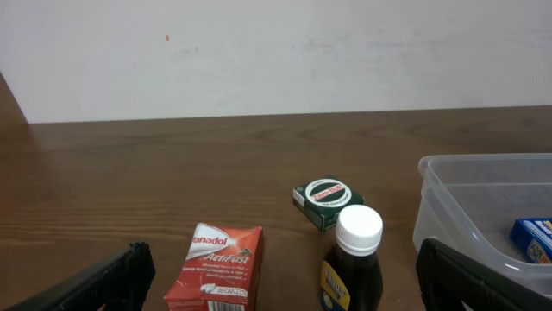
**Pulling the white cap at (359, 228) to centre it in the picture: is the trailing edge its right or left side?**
right

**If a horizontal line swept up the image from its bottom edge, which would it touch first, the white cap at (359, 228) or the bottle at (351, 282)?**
the bottle

